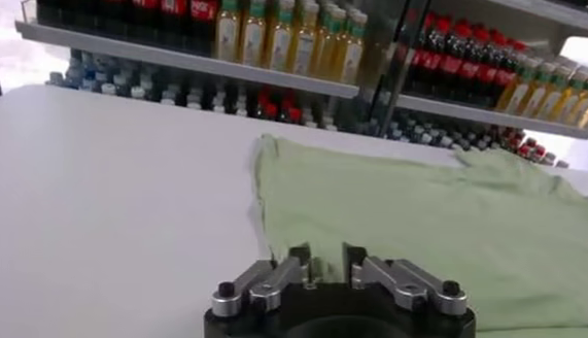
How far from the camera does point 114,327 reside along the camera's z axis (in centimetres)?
19.8

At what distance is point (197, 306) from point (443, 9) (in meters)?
1.395

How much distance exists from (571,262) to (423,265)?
0.193 meters

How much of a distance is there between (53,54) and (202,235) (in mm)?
1430

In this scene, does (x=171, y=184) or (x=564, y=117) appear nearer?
(x=171, y=184)

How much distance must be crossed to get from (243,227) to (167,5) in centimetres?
78.9

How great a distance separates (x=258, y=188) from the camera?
0.345 metres

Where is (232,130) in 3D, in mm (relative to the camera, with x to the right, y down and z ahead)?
(-79, -49, 439)

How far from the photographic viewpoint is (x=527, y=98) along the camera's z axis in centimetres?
114.8

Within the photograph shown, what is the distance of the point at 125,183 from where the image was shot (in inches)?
12.13

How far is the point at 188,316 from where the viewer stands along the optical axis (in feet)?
0.700

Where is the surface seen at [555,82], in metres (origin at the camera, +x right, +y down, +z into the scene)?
(0.905, -0.297, 1.131)

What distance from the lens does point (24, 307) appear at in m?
0.198

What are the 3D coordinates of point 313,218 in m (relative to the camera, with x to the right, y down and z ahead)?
(0.019, 0.047, 0.323)

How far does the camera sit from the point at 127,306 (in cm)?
21.1

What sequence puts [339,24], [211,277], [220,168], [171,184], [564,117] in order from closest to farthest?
[211,277]
[171,184]
[220,168]
[339,24]
[564,117]

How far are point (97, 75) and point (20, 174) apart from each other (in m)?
0.881

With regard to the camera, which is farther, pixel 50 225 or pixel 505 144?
pixel 505 144

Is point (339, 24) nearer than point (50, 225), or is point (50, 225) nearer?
point (50, 225)

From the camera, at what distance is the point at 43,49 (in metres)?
1.329

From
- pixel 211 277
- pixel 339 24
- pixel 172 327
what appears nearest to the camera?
pixel 172 327

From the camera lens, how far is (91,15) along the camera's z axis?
86.9 centimetres

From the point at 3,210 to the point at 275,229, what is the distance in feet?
0.661
